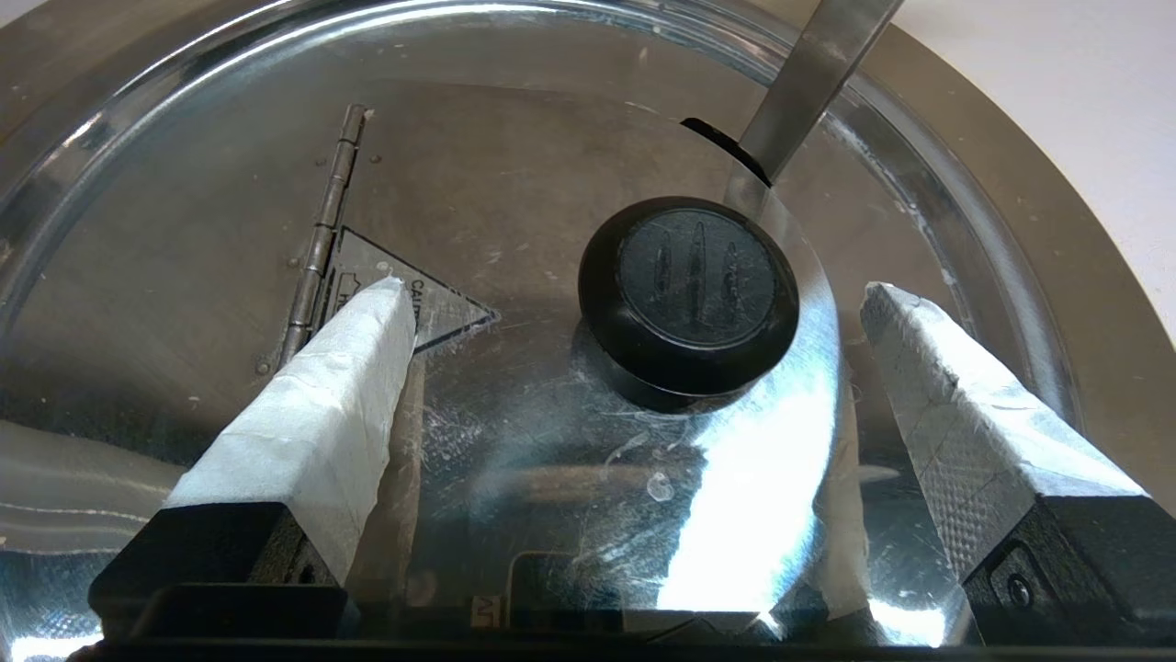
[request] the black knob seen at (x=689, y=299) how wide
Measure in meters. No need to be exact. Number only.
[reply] 0.04
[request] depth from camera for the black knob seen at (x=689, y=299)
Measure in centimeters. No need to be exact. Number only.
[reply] 12
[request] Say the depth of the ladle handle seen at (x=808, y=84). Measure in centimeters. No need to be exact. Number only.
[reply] 14
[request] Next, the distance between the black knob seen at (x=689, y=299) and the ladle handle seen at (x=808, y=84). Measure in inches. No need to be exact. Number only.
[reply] 3
